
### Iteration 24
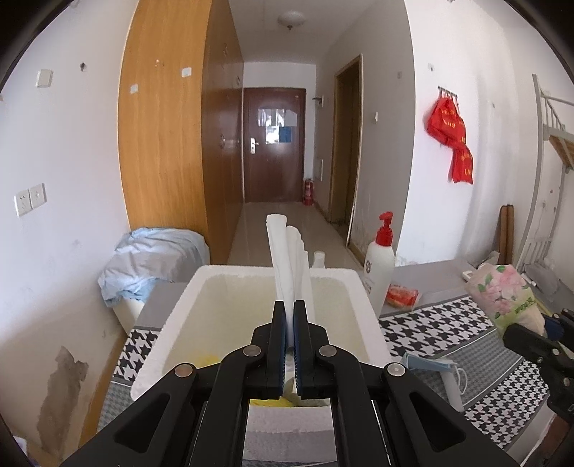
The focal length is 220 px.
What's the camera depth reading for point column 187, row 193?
1.202 m

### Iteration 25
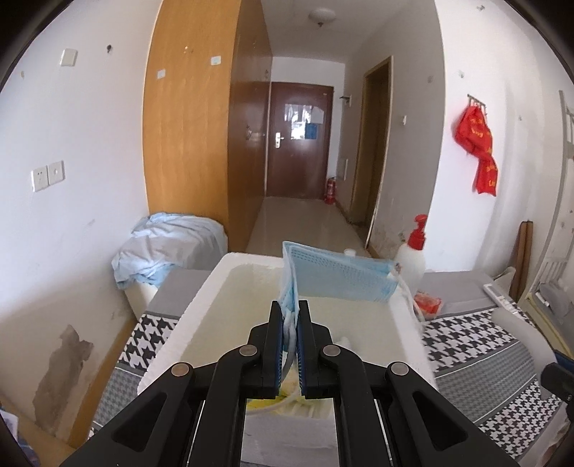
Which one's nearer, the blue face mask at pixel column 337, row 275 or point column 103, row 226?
The blue face mask at pixel column 337, row 275
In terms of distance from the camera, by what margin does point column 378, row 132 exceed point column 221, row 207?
0.908 m
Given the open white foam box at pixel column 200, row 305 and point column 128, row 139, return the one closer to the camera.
The open white foam box at pixel column 200, row 305
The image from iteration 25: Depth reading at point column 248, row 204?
2.093 m
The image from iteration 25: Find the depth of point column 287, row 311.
0.110 m
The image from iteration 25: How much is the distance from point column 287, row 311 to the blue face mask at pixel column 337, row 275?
0.067 m
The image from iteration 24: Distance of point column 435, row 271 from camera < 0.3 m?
No
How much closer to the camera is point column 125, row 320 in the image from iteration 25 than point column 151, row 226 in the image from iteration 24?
0.251 m
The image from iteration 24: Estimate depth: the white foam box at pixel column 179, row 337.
0.150 m
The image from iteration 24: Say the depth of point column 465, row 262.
0.571 m
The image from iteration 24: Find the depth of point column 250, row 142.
3.319 m
